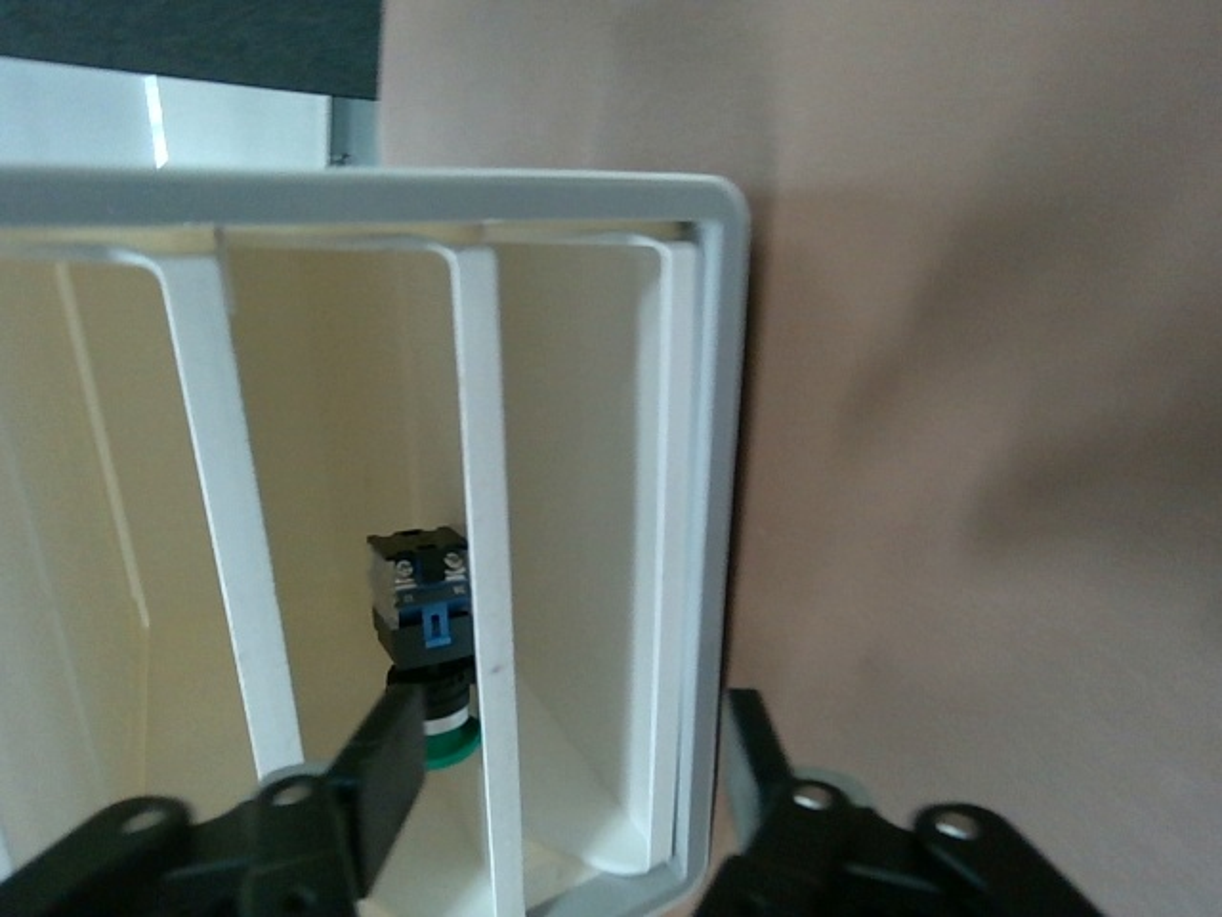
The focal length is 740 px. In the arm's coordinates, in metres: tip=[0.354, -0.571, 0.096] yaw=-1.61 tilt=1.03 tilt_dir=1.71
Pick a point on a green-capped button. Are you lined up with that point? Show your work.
Green-capped button: pixel (424, 639)
Going straight down, the gripper lands at: (879, 631)
Offset right in the picture ≈ -0.175 m
Offset up in the picture ≈ -0.052 m
Picture right, in the arm's axes = (cos(yaw), sin(yaw)) = (cos(-1.61), sin(-1.61)) = (-0.039, -0.999)
Picture up, in the arm's axes = (-sin(yaw), cos(yaw)) = (0.999, -0.039)
Move = offset right × picture right + offset up × picture up = -0.175 × (-0.039, -0.999) + (-0.052) × (0.999, -0.039) = (-0.045, 0.177) m
New position = tip + move = (0.354, -0.571) + (-0.045, 0.177) = (0.309, -0.394) m
Distance to move = √((-0.045)² + 0.177²) = 0.183 m
Lined up (within 0.02 m)? 0.183 ≥ 0.02, so no
